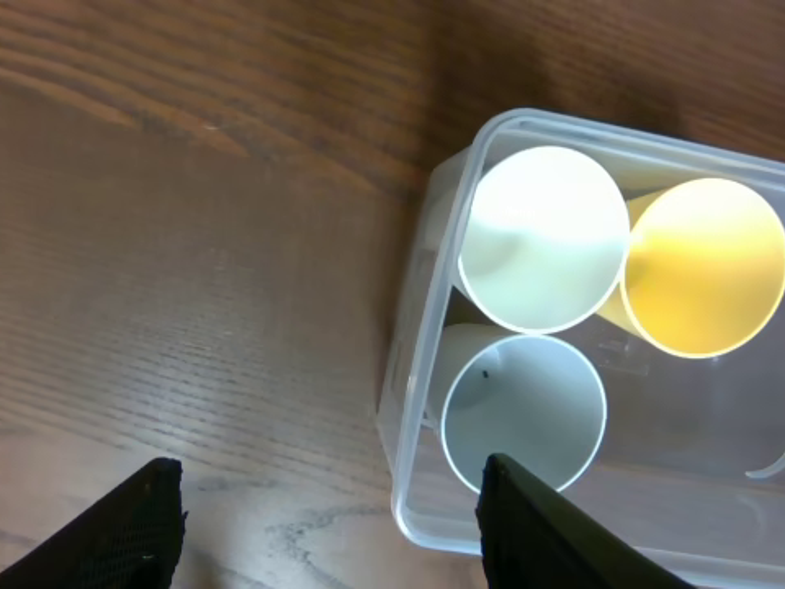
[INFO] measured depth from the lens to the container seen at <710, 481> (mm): 348
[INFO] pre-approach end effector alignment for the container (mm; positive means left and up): (-260, -192)
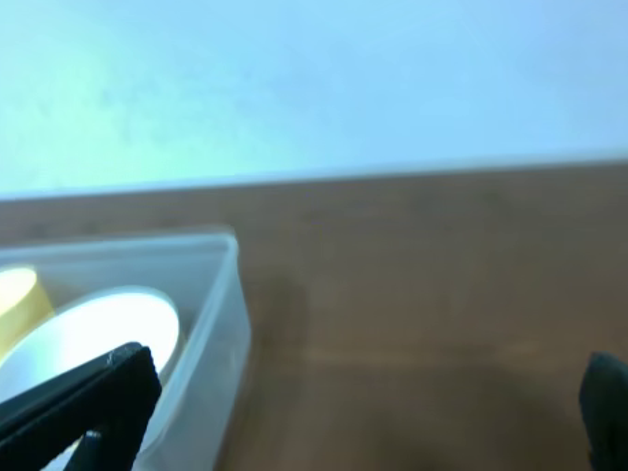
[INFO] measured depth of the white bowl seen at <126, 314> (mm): 339
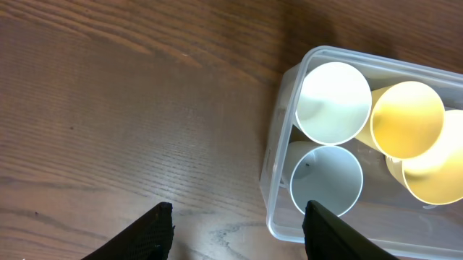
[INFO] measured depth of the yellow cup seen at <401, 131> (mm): 255
